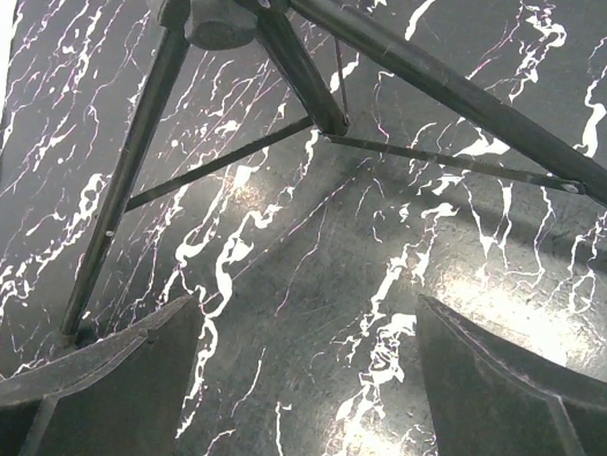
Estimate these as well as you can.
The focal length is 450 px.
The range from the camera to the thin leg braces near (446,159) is 0.306 m.
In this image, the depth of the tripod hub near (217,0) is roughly 0.166 m.
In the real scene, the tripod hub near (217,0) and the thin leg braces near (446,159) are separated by 0.193 m, point to point.
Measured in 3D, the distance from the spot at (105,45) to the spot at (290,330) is 0.361 m.
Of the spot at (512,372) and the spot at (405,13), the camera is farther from the spot at (405,13).
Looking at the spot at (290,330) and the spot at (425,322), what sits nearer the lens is the spot at (425,322).
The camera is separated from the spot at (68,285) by 0.402 m.
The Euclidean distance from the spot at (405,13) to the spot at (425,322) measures 0.293 m.
